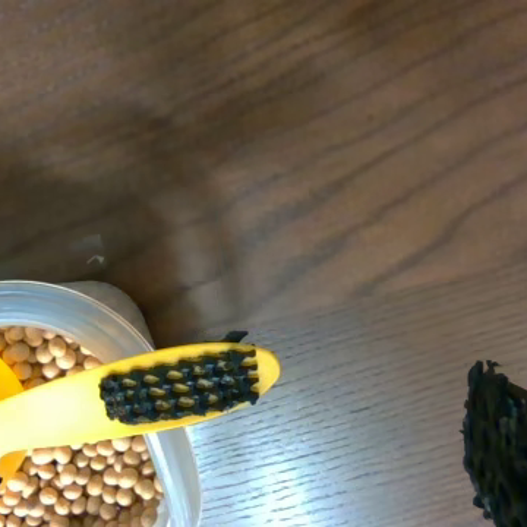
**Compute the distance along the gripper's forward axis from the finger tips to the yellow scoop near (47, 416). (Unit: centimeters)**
~2.6 cm

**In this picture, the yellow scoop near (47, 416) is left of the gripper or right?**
Left

